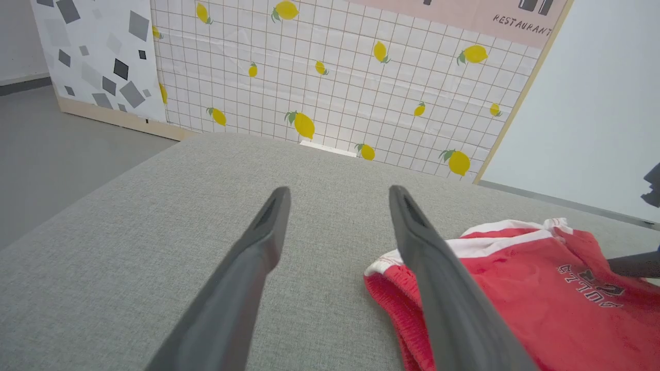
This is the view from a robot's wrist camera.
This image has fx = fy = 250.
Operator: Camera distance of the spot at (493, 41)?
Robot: 71cm.
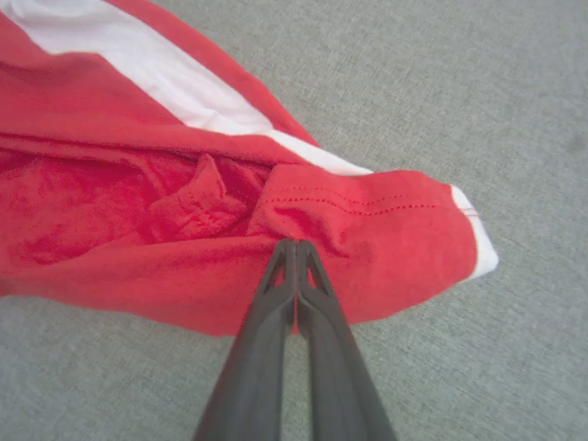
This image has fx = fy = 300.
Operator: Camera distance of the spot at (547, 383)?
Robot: 13cm.
